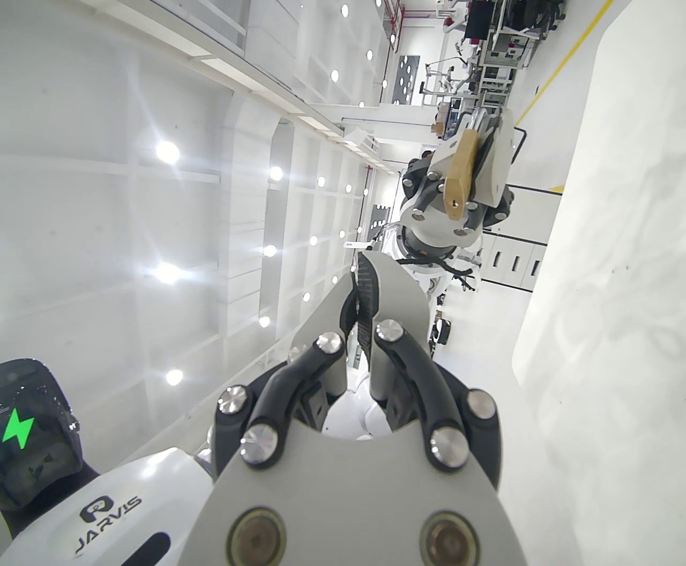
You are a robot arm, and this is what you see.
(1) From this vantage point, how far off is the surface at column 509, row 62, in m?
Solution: Close to 4.048 meters.
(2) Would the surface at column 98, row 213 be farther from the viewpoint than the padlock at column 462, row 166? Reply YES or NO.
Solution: YES.
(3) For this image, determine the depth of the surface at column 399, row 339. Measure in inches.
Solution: Its depth is about 3.2 inches.
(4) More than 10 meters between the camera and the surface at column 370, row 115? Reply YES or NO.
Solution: NO.
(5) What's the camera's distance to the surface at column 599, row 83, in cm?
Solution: Depth: 34.6 centimeters.
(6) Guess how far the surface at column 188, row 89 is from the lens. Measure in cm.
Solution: It's 291.6 centimeters away.
